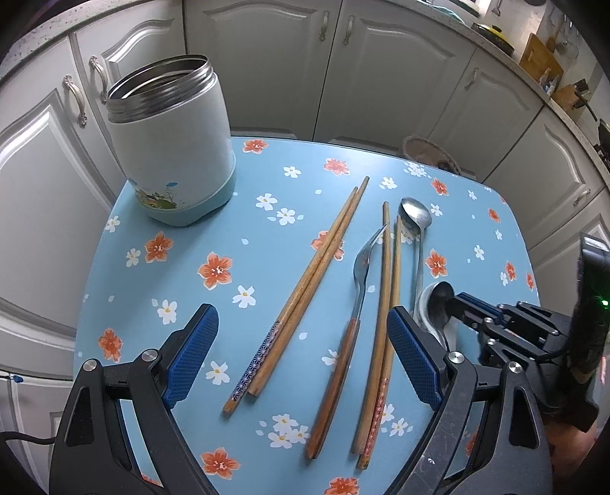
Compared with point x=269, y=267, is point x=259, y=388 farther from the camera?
nope
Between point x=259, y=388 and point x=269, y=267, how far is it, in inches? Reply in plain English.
Looks like 3.8 inches.
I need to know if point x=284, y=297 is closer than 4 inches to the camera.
nope
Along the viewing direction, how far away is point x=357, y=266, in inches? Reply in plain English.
7.8 inches, roughly.
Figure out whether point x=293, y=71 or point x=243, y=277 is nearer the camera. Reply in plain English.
Point x=243, y=277 is in front.
